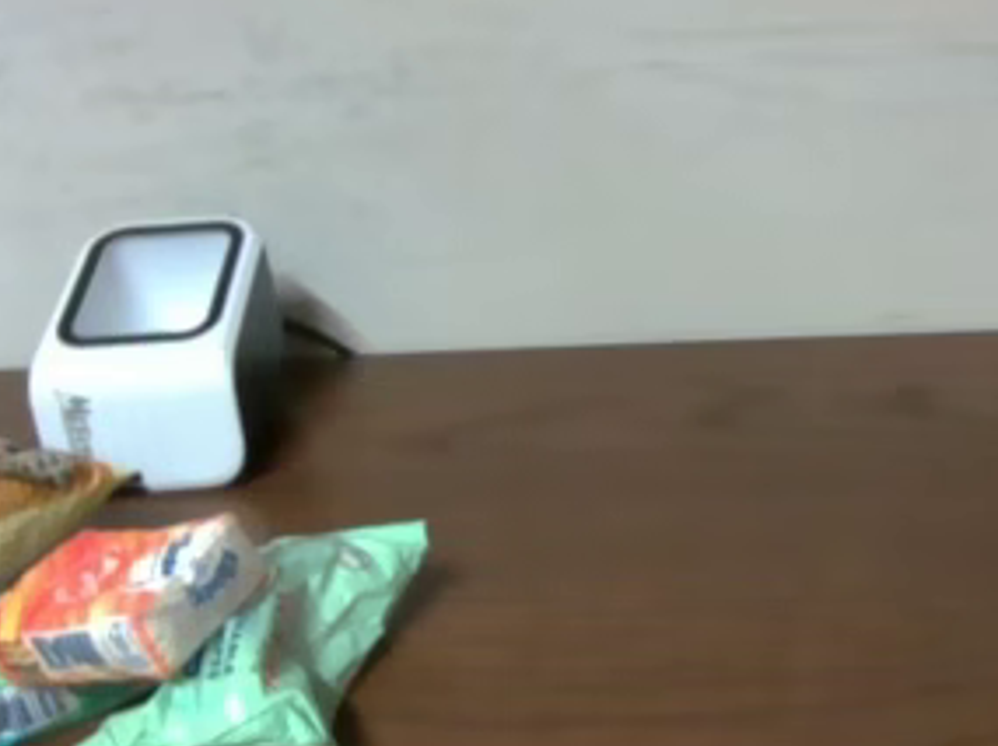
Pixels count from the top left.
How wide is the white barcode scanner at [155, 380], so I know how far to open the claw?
Roughly 10.3 cm
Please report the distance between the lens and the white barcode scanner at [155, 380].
Roughly 46.9 cm
